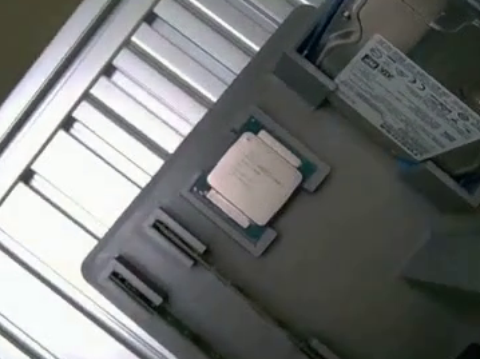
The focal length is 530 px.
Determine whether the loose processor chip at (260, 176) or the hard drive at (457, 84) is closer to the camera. The hard drive
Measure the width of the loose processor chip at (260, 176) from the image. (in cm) 4.2 centimeters
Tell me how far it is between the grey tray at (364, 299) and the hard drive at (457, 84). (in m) 0.140 meters
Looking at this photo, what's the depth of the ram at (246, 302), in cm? 28.9 centimeters
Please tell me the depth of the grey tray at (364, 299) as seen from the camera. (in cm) 29.9 centimeters
